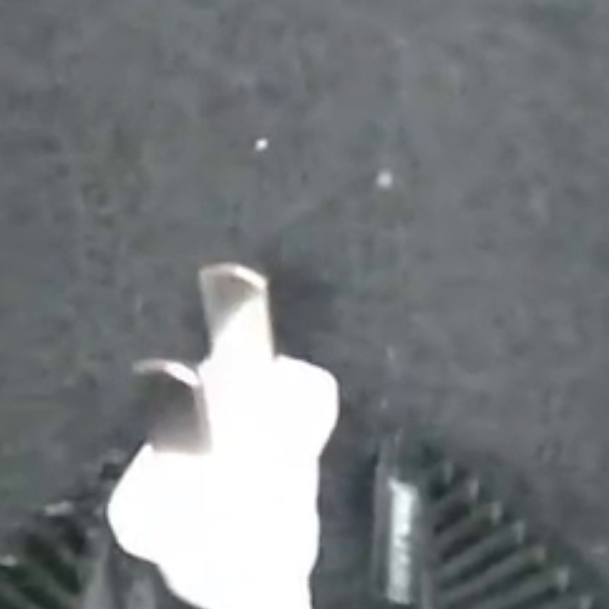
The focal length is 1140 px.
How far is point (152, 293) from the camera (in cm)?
10.9
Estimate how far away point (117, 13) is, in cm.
9.9
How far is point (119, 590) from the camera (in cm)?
11.2
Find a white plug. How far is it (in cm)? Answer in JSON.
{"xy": [215, 504], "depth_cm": 11.0}
